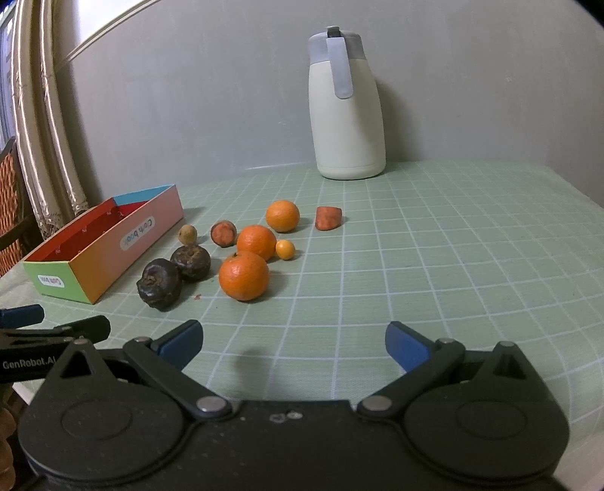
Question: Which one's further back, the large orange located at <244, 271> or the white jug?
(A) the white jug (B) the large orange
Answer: (A)

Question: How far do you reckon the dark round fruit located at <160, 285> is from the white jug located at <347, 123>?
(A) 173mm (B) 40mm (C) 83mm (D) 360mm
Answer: (D)

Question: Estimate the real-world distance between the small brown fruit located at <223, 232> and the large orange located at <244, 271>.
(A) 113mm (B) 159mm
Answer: (A)

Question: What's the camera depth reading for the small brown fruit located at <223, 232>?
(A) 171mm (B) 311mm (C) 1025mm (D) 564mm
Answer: (B)

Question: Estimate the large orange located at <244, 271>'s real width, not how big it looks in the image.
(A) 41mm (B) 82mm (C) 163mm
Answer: (A)

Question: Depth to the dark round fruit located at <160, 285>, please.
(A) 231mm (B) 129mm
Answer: (A)

